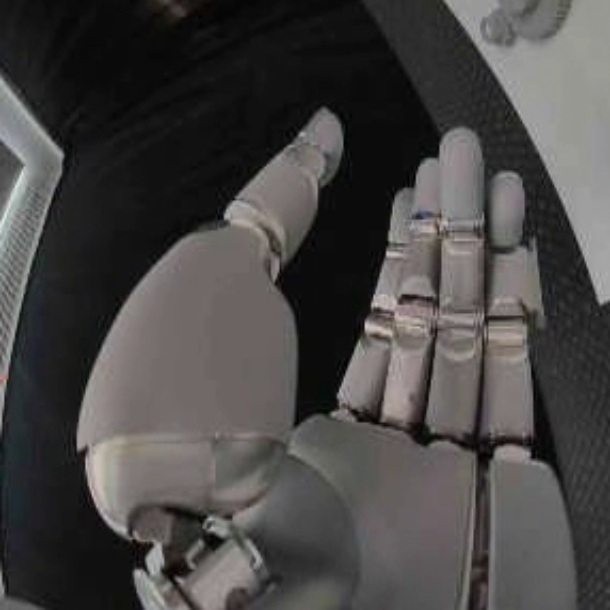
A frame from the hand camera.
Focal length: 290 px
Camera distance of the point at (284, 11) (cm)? I'd say 94.8 cm.
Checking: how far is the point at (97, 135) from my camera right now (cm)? Maybe 128.7 cm.
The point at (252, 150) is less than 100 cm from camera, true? Yep.
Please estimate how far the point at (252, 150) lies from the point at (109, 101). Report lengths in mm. Looks like 1109 mm.
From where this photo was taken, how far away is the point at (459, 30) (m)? The camera is 0.184 m from the point at (459, 30).
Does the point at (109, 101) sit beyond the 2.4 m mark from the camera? Nope.
